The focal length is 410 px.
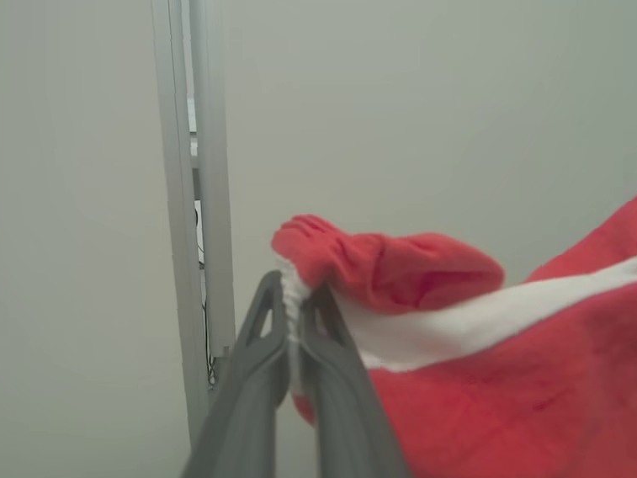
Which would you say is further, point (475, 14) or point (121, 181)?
point (475, 14)

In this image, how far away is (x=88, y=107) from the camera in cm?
42.8

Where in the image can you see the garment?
[568,387]

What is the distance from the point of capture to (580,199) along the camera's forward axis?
0.714 meters

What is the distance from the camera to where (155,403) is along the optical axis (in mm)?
516

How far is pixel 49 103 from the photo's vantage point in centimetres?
40.9

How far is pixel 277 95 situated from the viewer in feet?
1.724

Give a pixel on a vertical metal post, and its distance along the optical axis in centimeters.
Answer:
(184, 185), 49.8 centimeters

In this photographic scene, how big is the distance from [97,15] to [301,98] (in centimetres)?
24.3

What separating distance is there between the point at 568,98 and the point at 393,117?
29.4 cm

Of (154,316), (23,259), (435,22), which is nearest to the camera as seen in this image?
(23,259)

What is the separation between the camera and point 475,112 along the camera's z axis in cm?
60.6

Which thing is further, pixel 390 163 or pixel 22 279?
pixel 390 163

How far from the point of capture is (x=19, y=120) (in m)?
0.398

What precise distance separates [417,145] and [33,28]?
0.470 metres

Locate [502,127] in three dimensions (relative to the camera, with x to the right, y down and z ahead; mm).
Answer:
(273, -165, 627)

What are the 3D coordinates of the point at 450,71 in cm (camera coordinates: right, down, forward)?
(18.1, -22.8, 58.0)

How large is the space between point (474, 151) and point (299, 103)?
268mm

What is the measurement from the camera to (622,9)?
636 millimetres
